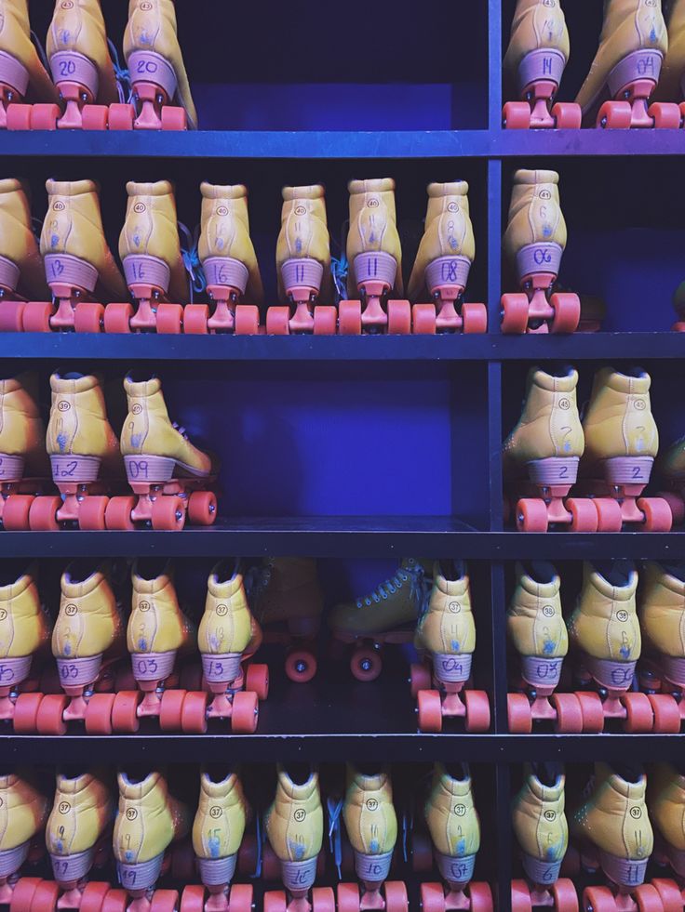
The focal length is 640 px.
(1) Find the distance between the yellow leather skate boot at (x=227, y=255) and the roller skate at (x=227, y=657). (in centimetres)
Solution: Somewhere around 60.4 centimetres.
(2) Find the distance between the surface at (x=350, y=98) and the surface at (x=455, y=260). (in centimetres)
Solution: Somewhere around 45.9 centimetres.
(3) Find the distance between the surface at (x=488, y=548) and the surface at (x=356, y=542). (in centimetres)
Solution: Somewhere around 19.5 centimetres.
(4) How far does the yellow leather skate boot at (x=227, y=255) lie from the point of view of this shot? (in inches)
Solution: 37.5 inches from the camera.
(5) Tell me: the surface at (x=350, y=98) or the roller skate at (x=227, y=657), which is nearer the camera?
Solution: the roller skate at (x=227, y=657)
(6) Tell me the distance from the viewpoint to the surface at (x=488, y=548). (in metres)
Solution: Approximately 0.946 metres.
